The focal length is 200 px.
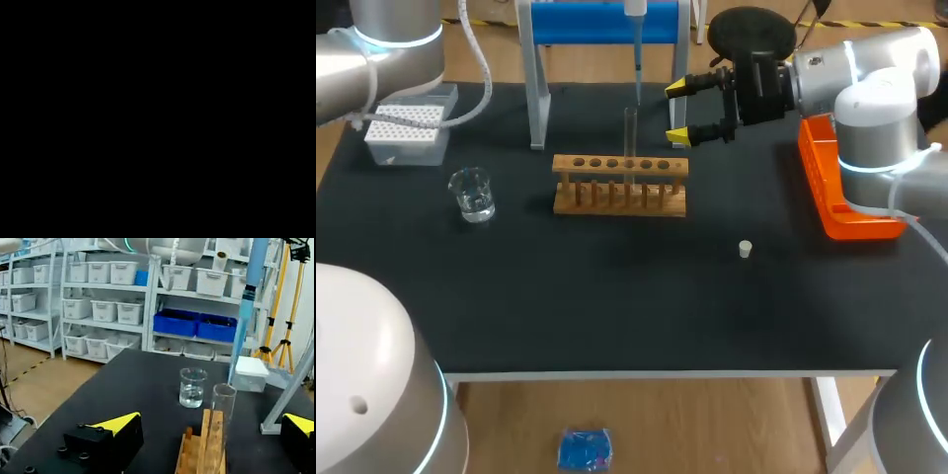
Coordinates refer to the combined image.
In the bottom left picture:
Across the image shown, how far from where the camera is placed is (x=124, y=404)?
47.0 centimetres

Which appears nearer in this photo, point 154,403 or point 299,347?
point 154,403

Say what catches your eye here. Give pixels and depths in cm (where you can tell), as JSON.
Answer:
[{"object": "white tip box", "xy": [251, 374], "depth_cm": 51.6}, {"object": "beaker", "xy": [192, 388]}, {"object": "test tube", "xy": [220, 410], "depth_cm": 15.9}, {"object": "black bench", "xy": [80, 419], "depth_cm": 40.1}]

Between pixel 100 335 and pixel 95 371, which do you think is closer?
pixel 95 371

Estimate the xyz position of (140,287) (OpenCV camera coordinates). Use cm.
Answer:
(-18.6, -66.5, 187.2)

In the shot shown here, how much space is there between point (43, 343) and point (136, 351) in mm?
2443

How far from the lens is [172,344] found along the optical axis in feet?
7.240

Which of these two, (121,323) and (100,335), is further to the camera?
(100,335)

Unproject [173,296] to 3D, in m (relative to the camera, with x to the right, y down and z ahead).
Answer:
(0.180, -0.734, 2.339)

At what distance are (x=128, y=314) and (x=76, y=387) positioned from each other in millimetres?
934

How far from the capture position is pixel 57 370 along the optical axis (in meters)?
2.173

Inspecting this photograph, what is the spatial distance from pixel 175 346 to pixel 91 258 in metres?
1.652

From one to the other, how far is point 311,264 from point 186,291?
5.486 feet

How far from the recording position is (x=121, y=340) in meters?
2.253

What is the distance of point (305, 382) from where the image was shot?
2.028m

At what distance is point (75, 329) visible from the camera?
2570mm

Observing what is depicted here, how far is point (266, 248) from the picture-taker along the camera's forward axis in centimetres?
9.8

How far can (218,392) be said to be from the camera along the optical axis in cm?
15.8
